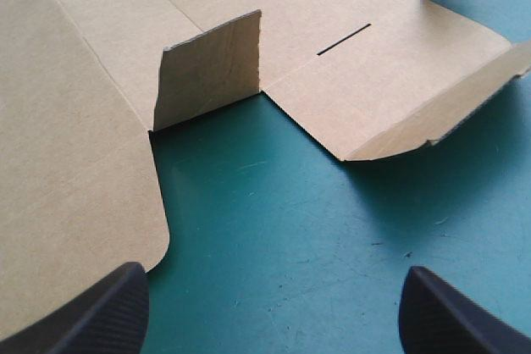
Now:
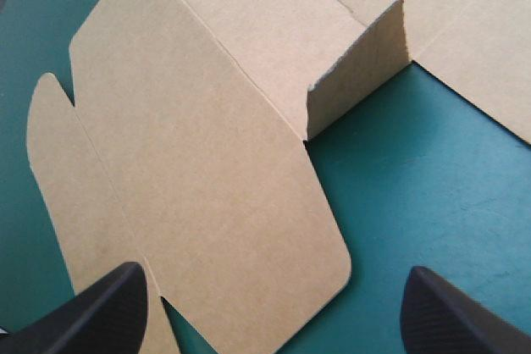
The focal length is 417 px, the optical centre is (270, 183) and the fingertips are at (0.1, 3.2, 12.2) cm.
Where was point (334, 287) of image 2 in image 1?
[145, 266]
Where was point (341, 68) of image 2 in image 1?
[199, 47]
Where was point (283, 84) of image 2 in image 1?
[141, 84]
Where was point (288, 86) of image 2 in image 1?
[146, 87]
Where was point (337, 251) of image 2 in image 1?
[158, 232]
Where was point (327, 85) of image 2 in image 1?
[183, 57]
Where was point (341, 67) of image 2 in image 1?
[199, 46]
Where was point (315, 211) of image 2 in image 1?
[144, 194]
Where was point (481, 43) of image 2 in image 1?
[316, 87]
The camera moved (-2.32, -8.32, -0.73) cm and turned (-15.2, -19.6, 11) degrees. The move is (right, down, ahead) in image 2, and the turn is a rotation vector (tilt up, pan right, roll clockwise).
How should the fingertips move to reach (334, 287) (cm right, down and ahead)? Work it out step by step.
Same point in image 1: (145, 266)
Lens distortion: small
Without the rotation = (145, 266) rotated by (15.2, 19.6, -11) degrees = (299, 161)
Parallax in y = 161 - 287 = -126 px
Pixels from centre = 161 - 183 = -22 px
Depth = (focal length · move down - pixels from centre · move ahead) / parallax = (417 · (-8.32) - (-22) · (-0.73)) / (-126) = (-3469.44 - 16.06) / (-126) = -3485.5 / (-126) = 27.7 cm
Right of the camera = (x - centre x) · depth / focal length = (334 - 270) · 27.7 / 417 = 4.3 cm
Down from the camera = (y - centre y) · depth / focal length = (287 - 183) · 27.7 / 417 = 6.9 cm
From the fingertips = (right, down, depth) - fingertips = (4.3, 6.9, 27.7) - (0.1, 3.2, 12.2) = (4.2, 3.7, 15.5) cm
Is that point where the fingertips would close? no
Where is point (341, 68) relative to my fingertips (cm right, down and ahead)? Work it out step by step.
Same point in image 1: (199, 47)
Lens distortion: small
Without the rotation = (199, 47) rotated by (15.2, 19.6, -11) degrees = (304, -84)
Parallax in y = -84 - 68 = -152 px
Pixels from centre = -84 - 183 = -267 px
Depth = (focal length · move down - pixels from centre · move ahead) / parallax = (417 · (-8.32) - (-267) · (-0.73)) / (-152) = (-3469.44 - 194.91) / (-152) = -3664.35 / (-152) = 24.1 cm
Right of the camera = (x - centre x) · depth / focal length = (341 - 270) · 24.1 / 417 = 4.1 cm
Down from the camera = (y - centre y) · depth / focal length = (68 - 183) · 24.1 / 417 = -6.6 cm
From the fingertips = (right, down, depth) - fingertips = (4.1, -6.6, 24.1) - (0.1, 3.2, 12.2) = (4.0, -9.8, 11.9) cm
Is that point where the fingertips would close? no
